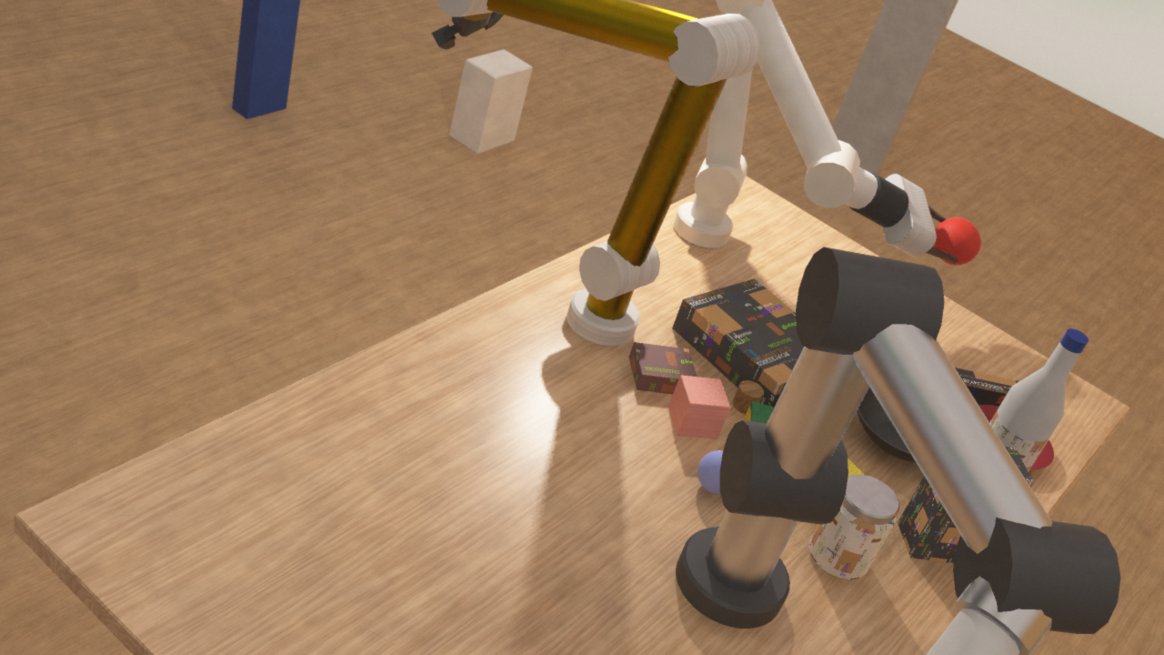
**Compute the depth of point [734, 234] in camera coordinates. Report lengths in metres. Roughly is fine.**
2.2 m

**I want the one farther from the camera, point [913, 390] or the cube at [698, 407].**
the cube at [698, 407]

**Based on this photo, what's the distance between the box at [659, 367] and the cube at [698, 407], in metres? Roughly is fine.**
0.1 m

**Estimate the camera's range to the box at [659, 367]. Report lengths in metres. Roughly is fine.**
1.8 m

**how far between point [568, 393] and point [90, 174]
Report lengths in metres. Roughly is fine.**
2.2 m

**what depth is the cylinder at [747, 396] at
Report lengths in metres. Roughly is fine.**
1.8 m

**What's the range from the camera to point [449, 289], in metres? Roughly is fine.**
3.4 m

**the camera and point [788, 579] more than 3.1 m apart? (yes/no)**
no

